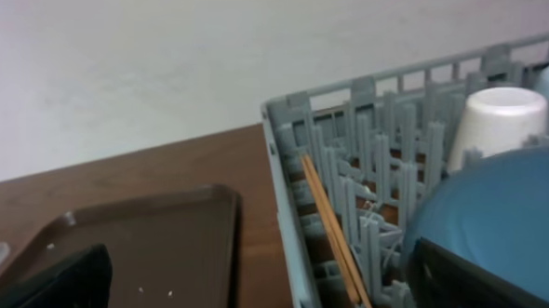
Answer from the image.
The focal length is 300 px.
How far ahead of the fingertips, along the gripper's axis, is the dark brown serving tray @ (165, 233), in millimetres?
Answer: Approx. 244mm.
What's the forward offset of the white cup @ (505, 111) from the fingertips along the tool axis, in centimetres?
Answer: Approx. 17.9cm.
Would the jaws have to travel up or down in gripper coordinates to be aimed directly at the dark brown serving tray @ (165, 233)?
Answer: Down.
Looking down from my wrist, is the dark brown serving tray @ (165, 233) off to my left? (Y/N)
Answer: Y.
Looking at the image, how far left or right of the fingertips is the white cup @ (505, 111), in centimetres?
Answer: 21.4cm right.
